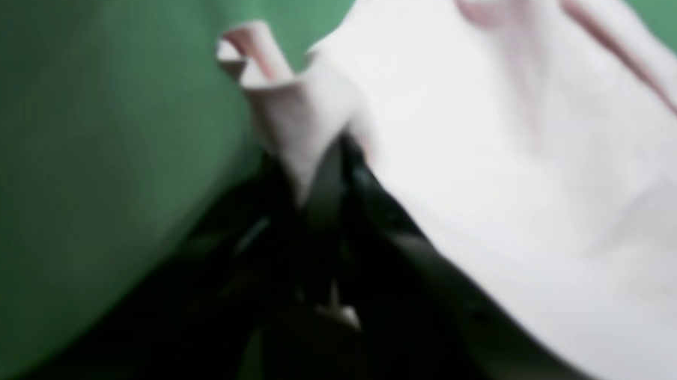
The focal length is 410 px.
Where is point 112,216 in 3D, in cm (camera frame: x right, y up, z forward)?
(-12.8, -1.5, 22.2)

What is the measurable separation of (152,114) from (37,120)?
6.4 centimetres

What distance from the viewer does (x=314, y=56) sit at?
0.275 meters

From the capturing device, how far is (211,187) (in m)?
0.242

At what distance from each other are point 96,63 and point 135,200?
9.1 centimetres

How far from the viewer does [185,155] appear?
0.794 feet

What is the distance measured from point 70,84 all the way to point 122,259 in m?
0.112

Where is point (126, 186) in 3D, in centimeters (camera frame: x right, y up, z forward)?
(-12.3, 0.2, 22.8)

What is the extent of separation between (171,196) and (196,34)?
0.363 feet

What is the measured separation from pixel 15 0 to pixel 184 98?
12.0cm

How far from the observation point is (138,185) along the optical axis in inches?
9.07

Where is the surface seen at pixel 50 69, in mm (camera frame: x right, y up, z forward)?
(-174, 73, 232)

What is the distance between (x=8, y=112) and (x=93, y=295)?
4.64 inches

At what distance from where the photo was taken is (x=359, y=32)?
28.0cm

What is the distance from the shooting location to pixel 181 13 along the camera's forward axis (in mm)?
263

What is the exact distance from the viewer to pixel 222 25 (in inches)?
10.56

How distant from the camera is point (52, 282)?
20.6 centimetres

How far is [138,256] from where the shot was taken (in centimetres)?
22.1
